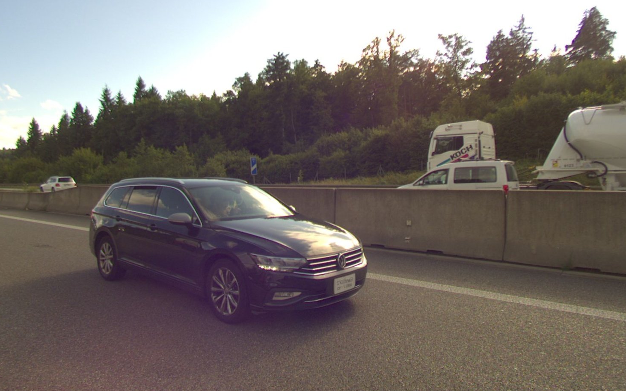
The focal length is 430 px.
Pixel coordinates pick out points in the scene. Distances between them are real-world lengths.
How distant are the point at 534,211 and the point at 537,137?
12.5 m

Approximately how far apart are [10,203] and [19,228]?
37.1ft

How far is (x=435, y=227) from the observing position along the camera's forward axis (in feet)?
26.5

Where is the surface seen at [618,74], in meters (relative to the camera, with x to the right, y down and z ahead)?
(34.60, -13.43, 49.75)

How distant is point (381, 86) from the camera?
78.6 metres

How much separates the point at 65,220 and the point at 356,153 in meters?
33.4

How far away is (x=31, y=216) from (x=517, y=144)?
788 inches

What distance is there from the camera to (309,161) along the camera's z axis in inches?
1916

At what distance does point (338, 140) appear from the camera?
1945 inches

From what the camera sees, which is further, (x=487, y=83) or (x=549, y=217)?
(x=487, y=83)

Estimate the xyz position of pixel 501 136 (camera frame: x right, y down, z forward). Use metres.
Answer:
(7.42, -2.30, 17.21)

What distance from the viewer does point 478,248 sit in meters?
7.49

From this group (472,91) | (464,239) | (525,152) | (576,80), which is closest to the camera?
(464,239)

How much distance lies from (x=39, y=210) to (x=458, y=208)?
772 inches

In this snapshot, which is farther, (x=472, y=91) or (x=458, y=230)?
(x=472, y=91)

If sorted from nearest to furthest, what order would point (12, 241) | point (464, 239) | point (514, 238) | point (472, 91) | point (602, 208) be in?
point (602, 208) → point (514, 238) → point (464, 239) → point (12, 241) → point (472, 91)

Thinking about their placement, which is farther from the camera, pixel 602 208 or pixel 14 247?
pixel 14 247

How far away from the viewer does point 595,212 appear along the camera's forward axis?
21.6 ft

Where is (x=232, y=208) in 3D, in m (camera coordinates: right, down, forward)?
(-1.16, 0.17, 6.06)

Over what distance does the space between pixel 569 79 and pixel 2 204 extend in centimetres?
5368

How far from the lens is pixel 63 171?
68238mm

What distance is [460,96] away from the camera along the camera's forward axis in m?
64.7

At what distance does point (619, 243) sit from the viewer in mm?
6413
